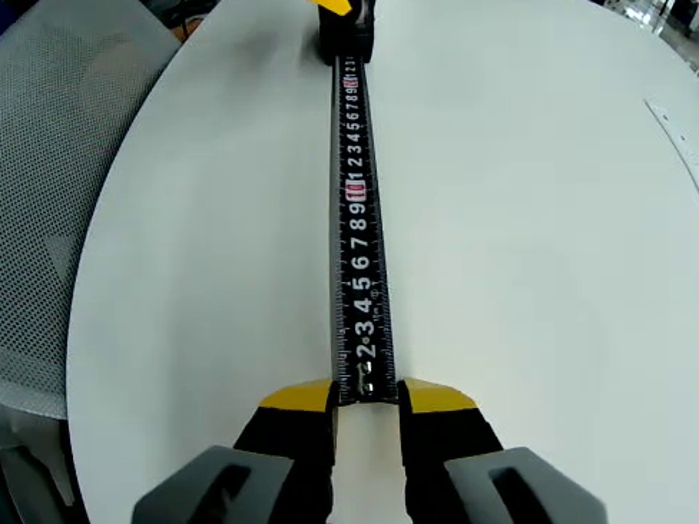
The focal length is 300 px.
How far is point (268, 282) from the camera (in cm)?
15.1
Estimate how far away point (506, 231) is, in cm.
15.7
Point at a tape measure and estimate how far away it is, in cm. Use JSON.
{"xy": [365, 367], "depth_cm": 11.2}
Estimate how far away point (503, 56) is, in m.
0.235
